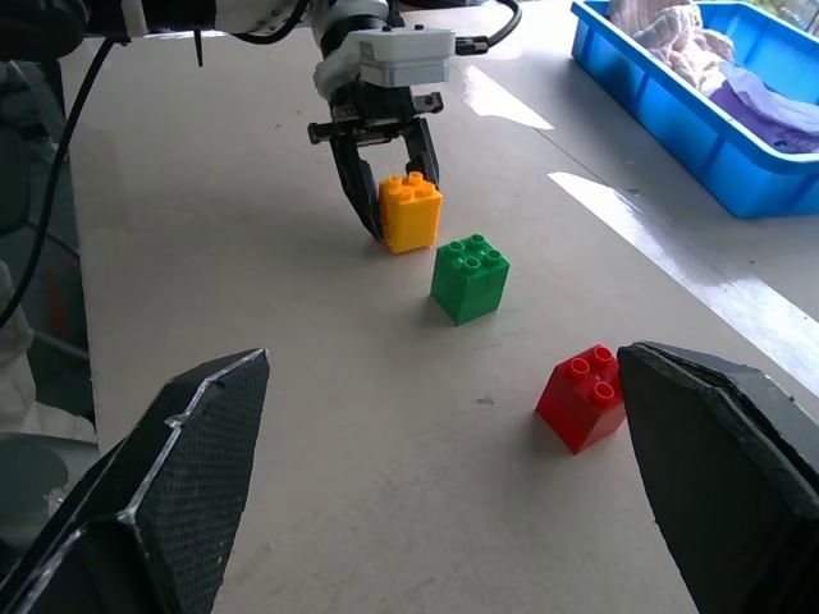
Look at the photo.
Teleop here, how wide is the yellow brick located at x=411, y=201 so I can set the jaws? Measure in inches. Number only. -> 1.4
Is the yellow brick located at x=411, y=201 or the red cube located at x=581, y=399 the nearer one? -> red cube
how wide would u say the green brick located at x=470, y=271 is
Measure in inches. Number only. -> 1.9
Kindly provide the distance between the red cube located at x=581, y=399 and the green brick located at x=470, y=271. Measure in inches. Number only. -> 3.3
